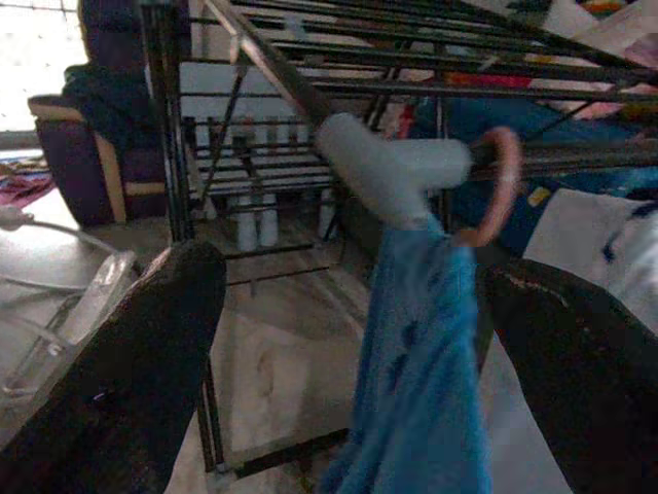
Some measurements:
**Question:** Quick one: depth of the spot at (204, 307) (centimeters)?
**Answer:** 9cm

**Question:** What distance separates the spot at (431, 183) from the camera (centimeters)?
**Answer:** 18cm

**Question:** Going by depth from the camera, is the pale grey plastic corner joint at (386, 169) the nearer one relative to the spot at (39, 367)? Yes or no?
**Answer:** yes

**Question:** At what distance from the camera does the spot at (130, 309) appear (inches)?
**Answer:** 3in

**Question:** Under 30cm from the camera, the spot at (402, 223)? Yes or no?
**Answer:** yes

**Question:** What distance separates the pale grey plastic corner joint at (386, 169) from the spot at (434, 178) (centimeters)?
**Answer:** 3cm

